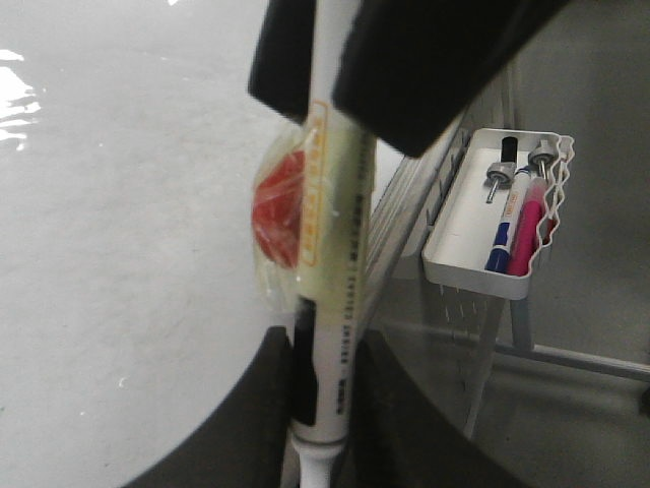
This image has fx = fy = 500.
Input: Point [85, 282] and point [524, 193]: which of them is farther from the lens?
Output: Probably point [524, 193].
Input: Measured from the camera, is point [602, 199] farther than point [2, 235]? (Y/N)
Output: Y.
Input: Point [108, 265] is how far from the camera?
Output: Estimated at 0.183 meters.
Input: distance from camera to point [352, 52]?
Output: About 0.075 meters.
